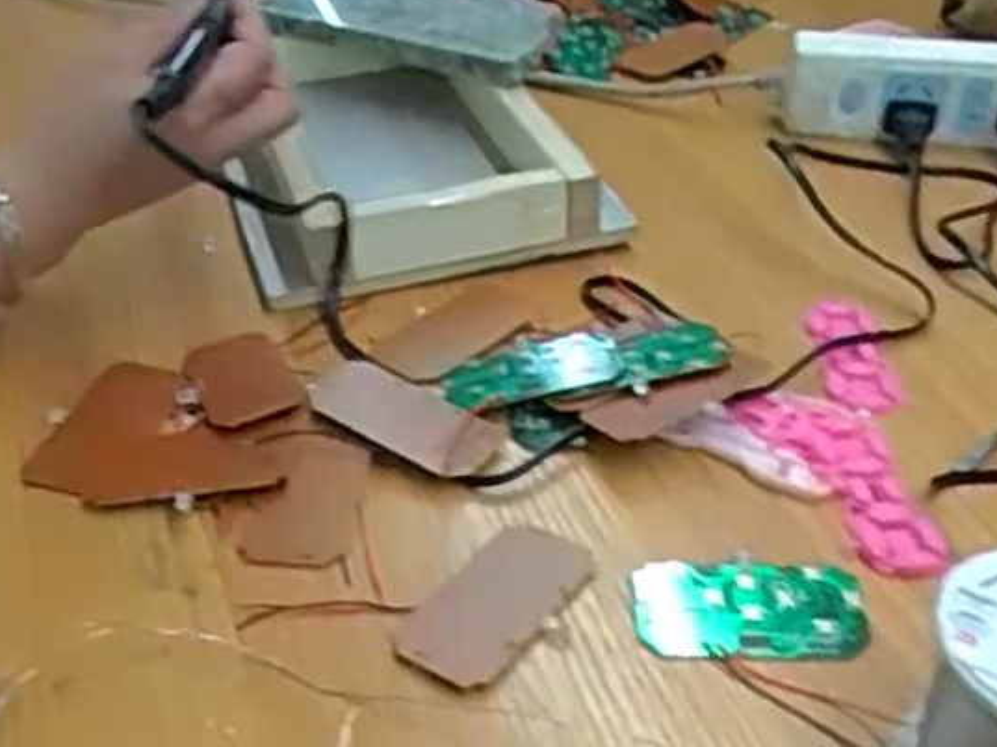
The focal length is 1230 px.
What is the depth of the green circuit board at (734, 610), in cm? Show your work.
Edges: (630, 608), (866, 611)
Actual size: about 7.7 cm
Apparent size = sqrt((866 - 630)^2 + (611 - 608)^2) = 236 px
Distance from the camera = focal length * actual size / apparent size = 1230 * 7.7 / 236 = 40.1 cm
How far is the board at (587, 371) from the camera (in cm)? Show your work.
Edges: (442, 384), (729, 345)
Actual size: about 11.8 cm
Apparent size = sqrt((729 - 442)^2 + (384 - 345)^2) = 290 px
Distance from the camera = focal length * actual size / apparent size = 1230 * 11.8 / 290 = 50.0 cm
